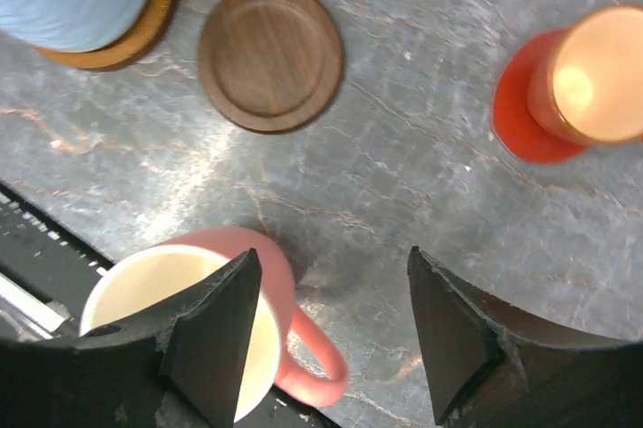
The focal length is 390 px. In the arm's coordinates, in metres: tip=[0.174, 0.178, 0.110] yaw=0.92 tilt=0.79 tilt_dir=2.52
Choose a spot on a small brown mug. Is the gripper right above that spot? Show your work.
Small brown mug: pixel (617, 76)
Spot straight below the gripper: (339, 225)
Offset right in the picture ≈ 0.137 m
Offset up in the picture ≈ 0.081 m
Picture right, in the arm's axes = (cos(yaw), sin(yaw)) = (cos(0.92), sin(0.92)) = (0.606, 0.796)
Picture up, in the arm's axes = (-sin(yaw), cos(yaw)) = (-0.796, 0.606)
Move = offset right · picture right + offset up · picture up = 0.137 · (0.606, 0.796) + 0.081 · (-0.796, 0.606) = (0.019, 0.158) m
Target = tip + move = (0.174, 0.178) + (0.019, 0.158) = (0.193, 0.336) m
Distance to move = √(0.019² + 0.158²) = 0.159 m
Lined up (within 0.02 m)? 0.159 ≥ 0.02, so no
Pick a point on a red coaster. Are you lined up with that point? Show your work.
Red coaster: pixel (514, 120)
Spot straight below the gripper: (339, 225)
Offset right in the picture ≈ 0.110 m
Offset up in the picture ≈ 0.066 m
Picture right, in the arm's axes = (cos(yaw), sin(yaw)) = (cos(0.92), sin(0.92)) = (0.606, 0.796)
Picture up, in the arm's axes = (-sin(yaw), cos(yaw)) = (-0.796, 0.606)
Move = offset right · picture right + offset up · picture up = 0.110 · (0.606, 0.796) + 0.066 · (-0.796, 0.606) = (0.014, 0.128) m
Target = tip + move = (0.174, 0.178) + (0.014, 0.128) = (0.188, 0.306) m
Distance to move = √(0.014² + 0.128²) = 0.129 m
Lined up (within 0.02 m)? 0.129 ≥ 0.02, so no
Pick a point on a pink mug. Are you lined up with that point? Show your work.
Pink mug: pixel (139, 285)
Spot straight below the gripper: (339, 225)
Offset right in the picture ≈ -0.085 m
Offset up in the picture ≈ -0.016 m
Picture right, in the arm's axes = (cos(yaw), sin(yaw)) = (cos(0.92), sin(0.92)) = (0.606, 0.796)
Picture up, in the arm's axes = (-sin(yaw), cos(yaw)) = (-0.796, 0.606)
Move = offset right · picture right + offset up · picture up = -0.085 · (0.606, 0.796) + (-0.016) · (-0.796, 0.606) = (-0.039, -0.077) m
Target = tip + move = (0.174, 0.178) + (-0.039, -0.077) = (0.135, 0.101) m
Distance to move = √((-0.039)² + (-0.077)²) = 0.086 m
Lined up (within 0.02 m)? 0.086 ≥ 0.02, so no
